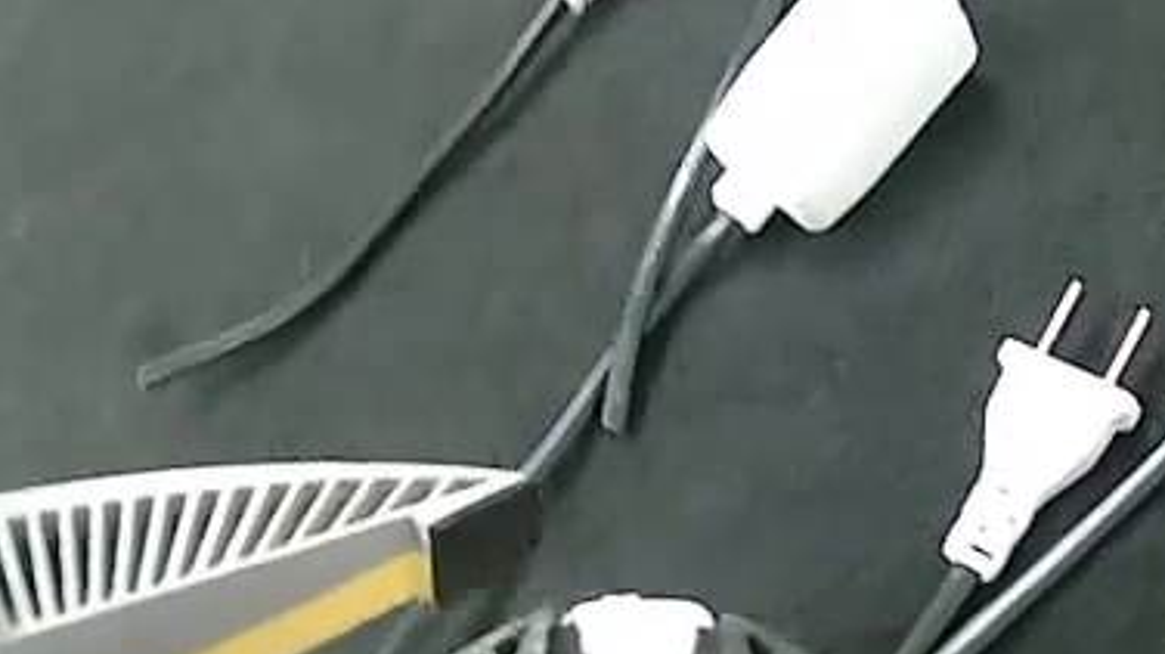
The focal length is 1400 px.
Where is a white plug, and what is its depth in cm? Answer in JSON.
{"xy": [1058, 410], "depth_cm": 21.9}
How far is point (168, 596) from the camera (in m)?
0.165
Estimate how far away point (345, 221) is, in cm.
29.2
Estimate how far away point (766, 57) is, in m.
0.249
